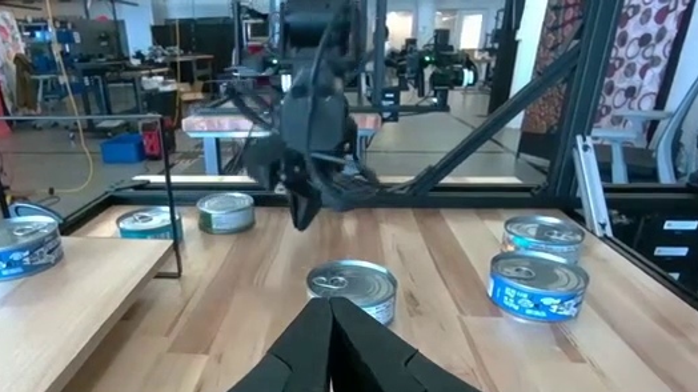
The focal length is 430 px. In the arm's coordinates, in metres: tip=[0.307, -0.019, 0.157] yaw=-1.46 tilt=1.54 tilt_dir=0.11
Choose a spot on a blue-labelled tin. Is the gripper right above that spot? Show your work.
Blue-labelled tin: pixel (537, 284)
Going straight down, the gripper lands: below the image
Error right in the image ≈ 0.210 m
Error up in the image ≈ 0.259 m
Image right, in the arm's axes = (cos(yaw), sin(yaw)) = (cos(-1.46), sin(-1.46)) = (0.111, -0.994)
Image up, in the arm's axes = (-sin(yaw), cos(yaw)) = (0.994, 0.111)
Move = error right · image right + error up · image up = 0.210 · (0.111, -0.994) + 0.259 · (0.994, 0.111) = (0.281, -0.180) m
Target = tip + move = (0.307, -0.019) + (0.281, -0.180) = (0.588, -0.199) m
Distance to move = √(0.281² + (-0.180)²) = 0.334 m
Lined up (within 0.02 m)? 0.334 ≥ 0.02, so no
